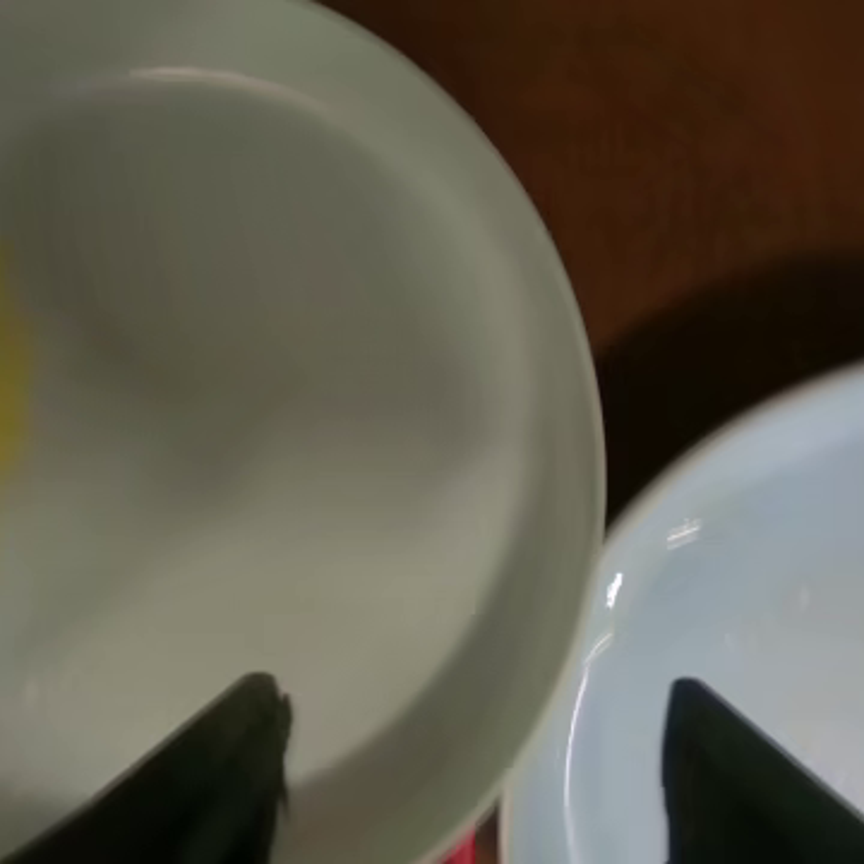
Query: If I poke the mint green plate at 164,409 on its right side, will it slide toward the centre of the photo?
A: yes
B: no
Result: B
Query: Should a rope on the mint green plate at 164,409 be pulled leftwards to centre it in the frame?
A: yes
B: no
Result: B
